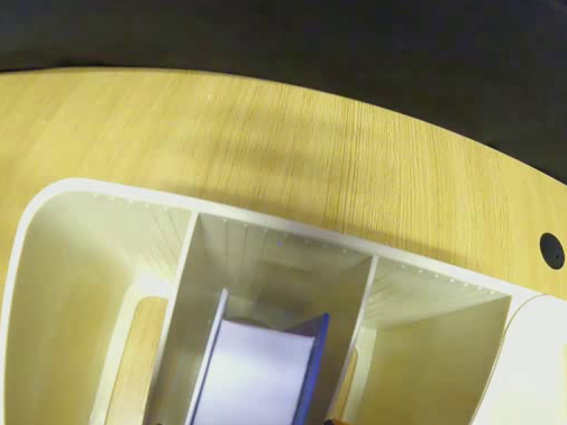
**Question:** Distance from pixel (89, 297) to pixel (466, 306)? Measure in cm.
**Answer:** 24.9 cm

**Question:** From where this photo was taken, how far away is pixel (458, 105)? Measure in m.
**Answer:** 0.361 m

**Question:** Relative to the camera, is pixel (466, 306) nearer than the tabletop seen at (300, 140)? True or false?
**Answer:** true

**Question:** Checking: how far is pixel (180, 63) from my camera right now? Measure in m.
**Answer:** 0.409 m

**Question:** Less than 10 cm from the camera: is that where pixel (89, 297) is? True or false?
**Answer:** false

